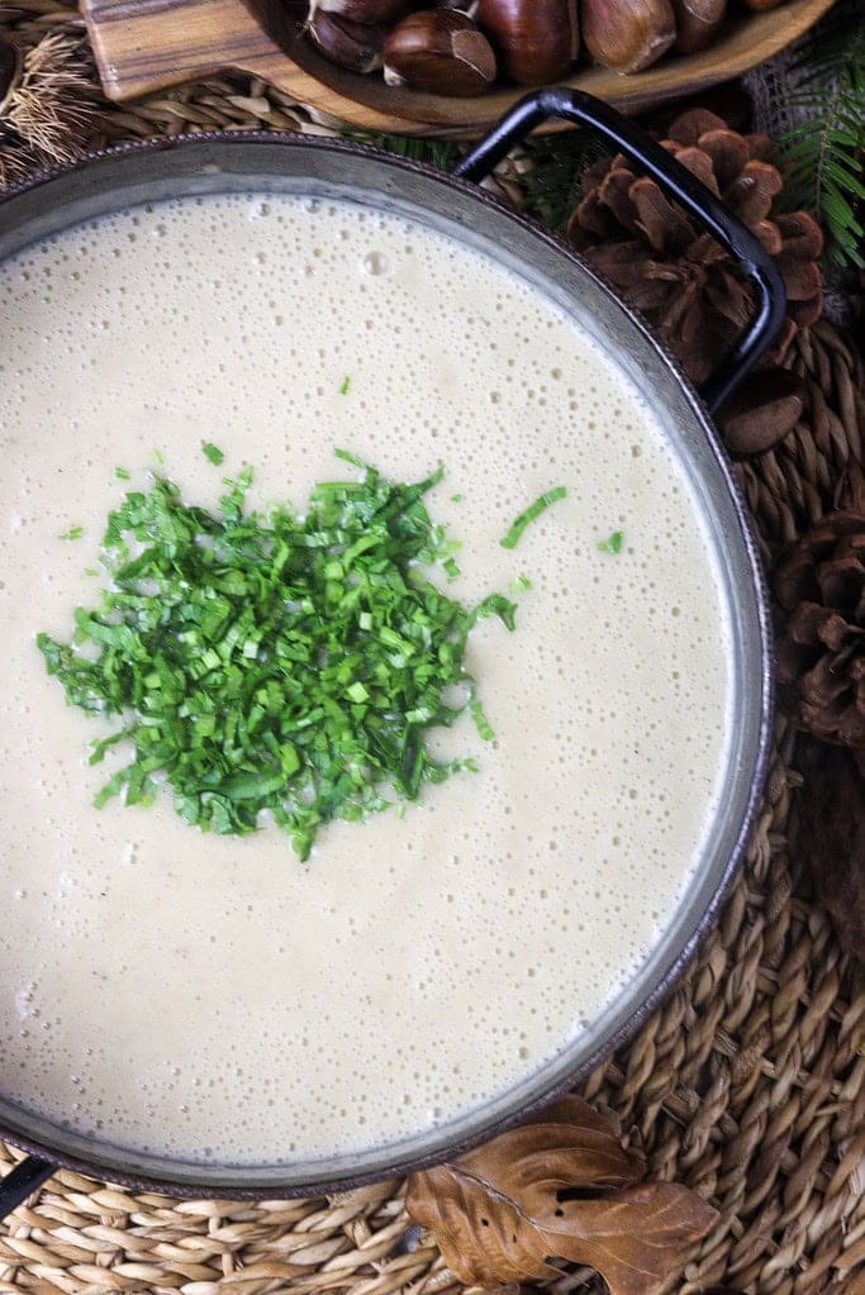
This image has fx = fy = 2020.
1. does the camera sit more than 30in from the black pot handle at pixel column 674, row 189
No.
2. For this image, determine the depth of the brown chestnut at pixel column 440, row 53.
52.2cm.
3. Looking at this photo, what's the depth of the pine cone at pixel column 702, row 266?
51.4cm.
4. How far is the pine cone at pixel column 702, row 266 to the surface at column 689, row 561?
7.5cm.
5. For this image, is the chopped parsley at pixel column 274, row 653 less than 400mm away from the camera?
No.
